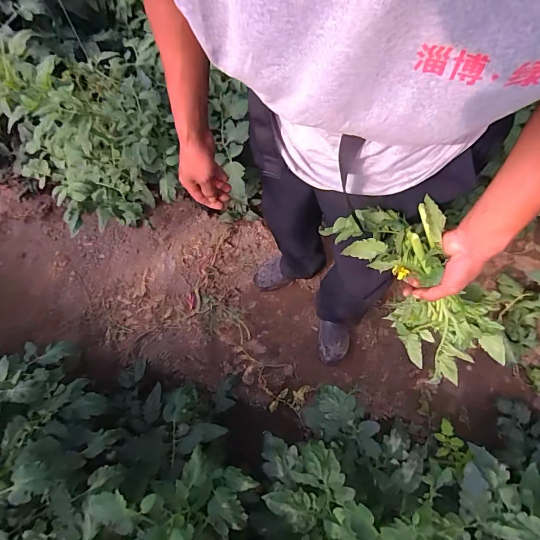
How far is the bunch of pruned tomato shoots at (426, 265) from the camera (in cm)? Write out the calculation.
Edge pixels: (339, 218), (457, 385)
Real span ≈ 32.8 cm
Span in pixels = sqrt((457 - 339)^2 + (385 - 218)^2) = 204 px
Focal length ≈ 360 px
Depth = focal length * real span / span in pixels = 360 * 32.8 / 204 = 57.9 cm
